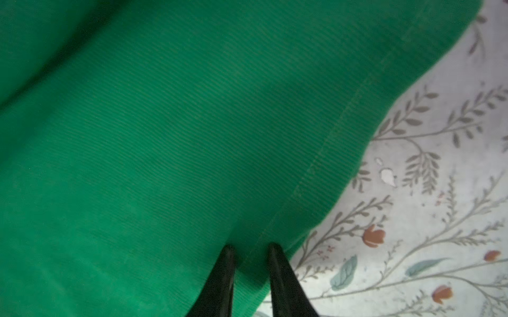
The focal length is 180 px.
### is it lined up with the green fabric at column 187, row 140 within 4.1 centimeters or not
No

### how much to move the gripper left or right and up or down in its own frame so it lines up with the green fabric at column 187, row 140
Left by 1.1 inches; up by 2.2 inches

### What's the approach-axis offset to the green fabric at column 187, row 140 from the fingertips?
0.6 inches

